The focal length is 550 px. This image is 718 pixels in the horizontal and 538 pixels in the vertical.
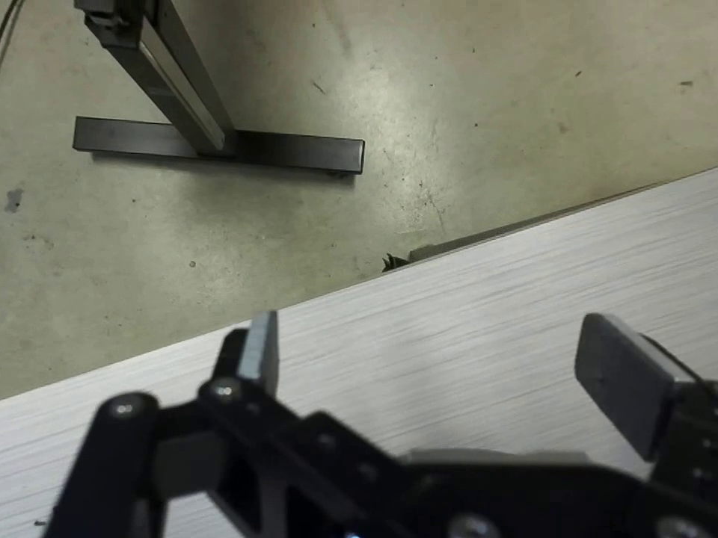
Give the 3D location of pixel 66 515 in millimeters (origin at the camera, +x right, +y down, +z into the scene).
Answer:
(-44, 37, 80)

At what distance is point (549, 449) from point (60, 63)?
4.299 feet

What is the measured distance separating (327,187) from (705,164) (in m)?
0.841

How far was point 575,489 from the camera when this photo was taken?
0.306 feet

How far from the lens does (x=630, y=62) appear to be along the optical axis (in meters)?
1.273

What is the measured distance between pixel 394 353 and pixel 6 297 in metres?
1.204

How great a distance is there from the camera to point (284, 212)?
1.230 meters

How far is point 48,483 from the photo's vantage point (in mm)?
283

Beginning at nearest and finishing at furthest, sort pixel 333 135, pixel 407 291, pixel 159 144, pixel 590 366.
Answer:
1. pixel 590 366
2. pixel 407 291
3. pixel 159 144
4. pixel 333 135

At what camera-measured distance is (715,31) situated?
4.214 ft

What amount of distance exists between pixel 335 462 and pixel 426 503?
17mm

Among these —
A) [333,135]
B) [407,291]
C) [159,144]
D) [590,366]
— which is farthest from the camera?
[333,135]

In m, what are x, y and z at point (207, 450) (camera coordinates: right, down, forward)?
(-0.031, 0.038, 0.111)

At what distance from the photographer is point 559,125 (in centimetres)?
126.3

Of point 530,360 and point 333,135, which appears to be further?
point 333,135

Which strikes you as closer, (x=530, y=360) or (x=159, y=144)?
(x=530, y=360)

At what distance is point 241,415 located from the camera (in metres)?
0.106

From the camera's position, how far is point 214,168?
4.006ft

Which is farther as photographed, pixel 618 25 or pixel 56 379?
pixel 618 25

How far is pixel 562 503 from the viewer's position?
3.55 inches

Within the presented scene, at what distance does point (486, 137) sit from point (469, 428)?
1052mm

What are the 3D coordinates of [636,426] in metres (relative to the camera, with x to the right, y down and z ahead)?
(0.066, 0.038, 0.137)

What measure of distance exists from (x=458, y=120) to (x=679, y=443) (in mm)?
1222
